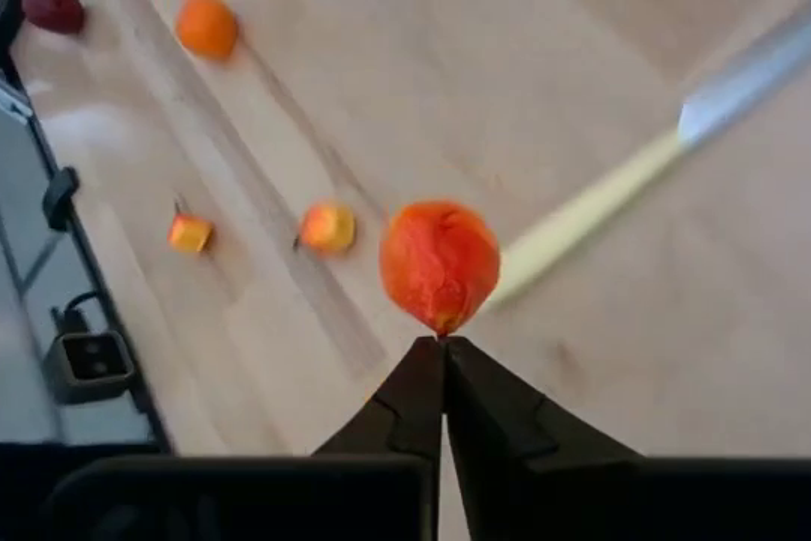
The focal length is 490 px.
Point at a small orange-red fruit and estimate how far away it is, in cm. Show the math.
Location: (437, 266)
Edges: (389, 221), (486, 299)
Span in pixels = sqrt((486 - 389)^2 + (299 - 221)^2) = 124 px
Actual span: about 2.9 cm
Depth = focal length * actual span / span in pixels = 490 * 2.9 / 124 = 11.5 cm
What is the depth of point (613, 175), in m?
0.208
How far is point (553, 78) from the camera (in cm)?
23.0
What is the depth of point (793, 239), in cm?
17.9
